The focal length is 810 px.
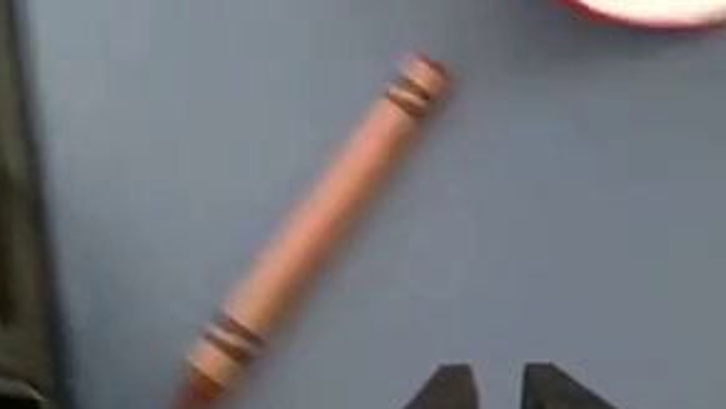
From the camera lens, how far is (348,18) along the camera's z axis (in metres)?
0.19

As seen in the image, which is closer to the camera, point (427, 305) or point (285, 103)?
point (427, 305)

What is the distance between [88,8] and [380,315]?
0.11 meters

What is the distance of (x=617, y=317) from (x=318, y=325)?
2.40 inches

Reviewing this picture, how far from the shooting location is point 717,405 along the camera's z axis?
0.15m

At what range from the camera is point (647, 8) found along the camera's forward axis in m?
0.17

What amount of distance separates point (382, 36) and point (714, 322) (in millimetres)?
95

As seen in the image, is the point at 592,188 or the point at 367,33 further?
the point at 367,33

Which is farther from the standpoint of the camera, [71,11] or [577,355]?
[71,11]

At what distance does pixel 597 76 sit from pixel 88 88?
0.12 meters

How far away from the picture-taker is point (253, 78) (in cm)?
19.2

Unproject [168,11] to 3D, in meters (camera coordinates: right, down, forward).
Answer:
(-0.046, -0.046, 0.203)

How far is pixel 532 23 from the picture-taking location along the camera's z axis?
0.596 feet

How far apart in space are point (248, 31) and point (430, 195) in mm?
61

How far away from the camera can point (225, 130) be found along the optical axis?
19.0cm

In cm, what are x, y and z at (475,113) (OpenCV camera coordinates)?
(2.5, -2.0, 17.8)

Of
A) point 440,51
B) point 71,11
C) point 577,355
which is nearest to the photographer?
point 577,355

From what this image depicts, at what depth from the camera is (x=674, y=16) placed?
166 mm

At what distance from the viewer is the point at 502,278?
0.540 ft

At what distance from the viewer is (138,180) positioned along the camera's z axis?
19.0 centimetres

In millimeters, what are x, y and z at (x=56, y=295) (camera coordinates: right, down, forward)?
(-68, 21, 186)

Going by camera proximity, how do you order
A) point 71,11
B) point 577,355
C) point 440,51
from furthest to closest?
point 71,11 → point 440,51 → point 577,355
